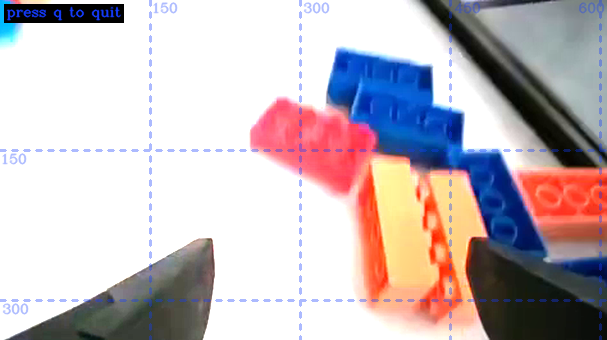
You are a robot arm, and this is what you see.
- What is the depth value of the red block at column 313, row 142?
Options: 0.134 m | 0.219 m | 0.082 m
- 0.219 m
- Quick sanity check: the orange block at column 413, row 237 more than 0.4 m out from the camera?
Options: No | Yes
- No
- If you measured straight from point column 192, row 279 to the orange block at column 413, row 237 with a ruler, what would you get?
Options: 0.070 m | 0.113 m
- 0.113 m
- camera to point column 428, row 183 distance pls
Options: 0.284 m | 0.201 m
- 0.201 m
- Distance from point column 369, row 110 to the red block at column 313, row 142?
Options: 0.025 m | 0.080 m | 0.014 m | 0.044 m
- 0.044 m
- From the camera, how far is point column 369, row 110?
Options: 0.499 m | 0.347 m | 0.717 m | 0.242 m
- 0.242 m
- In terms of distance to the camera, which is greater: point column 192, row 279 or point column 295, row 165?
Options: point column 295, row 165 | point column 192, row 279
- point column 295, row 165
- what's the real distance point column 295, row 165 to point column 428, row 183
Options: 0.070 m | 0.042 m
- 0.070 m
